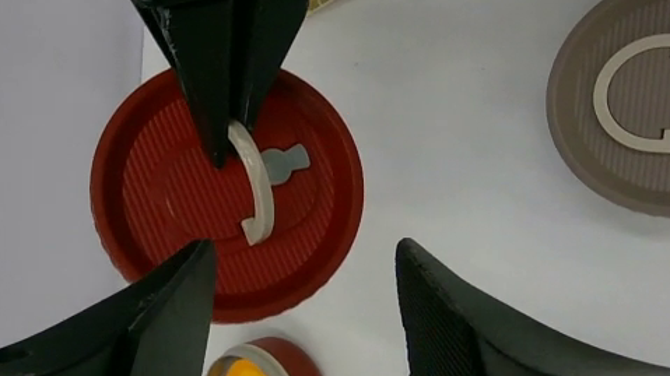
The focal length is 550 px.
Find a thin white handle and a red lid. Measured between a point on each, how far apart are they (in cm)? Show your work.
Thin white handle: pixel (258, 227), depth ≈ 21.8 cm
Red lid: pixel (161, 196), depth ≈ 23.1 cm
Difference in the image plane ≈ 4.3 cm
Depth difference = 23.1 - 21.8 = 1.3 cm
Total distance = √(difference in the image plane² + depth difference²) = √(4.3² + 1.3²) = 4.5 cm
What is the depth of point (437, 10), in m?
0.388
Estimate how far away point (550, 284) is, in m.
0.347
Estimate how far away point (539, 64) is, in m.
0.344
